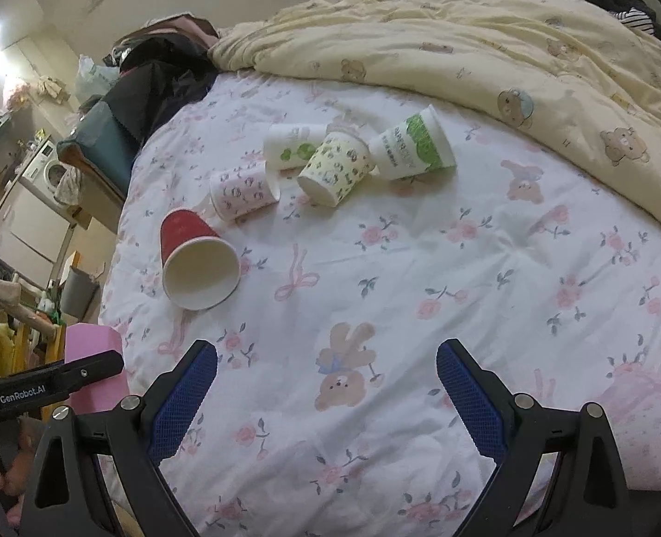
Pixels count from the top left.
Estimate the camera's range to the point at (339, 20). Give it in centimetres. It's roughly 52.0 centimetres from the lens.
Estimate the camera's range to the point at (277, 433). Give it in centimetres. It's roughly 21.3 centimetres from the lens.
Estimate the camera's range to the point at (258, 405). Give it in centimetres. It's roughly 23.3 centimetres from the lens.
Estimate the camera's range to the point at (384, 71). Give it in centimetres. It's roughly 36.6 centimetres from the lens.
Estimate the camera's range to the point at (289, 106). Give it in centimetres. It's roughly 47.7 centimetres from the lens.
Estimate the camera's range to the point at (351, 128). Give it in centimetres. It's roughly 38.4 centimetres from the lens.
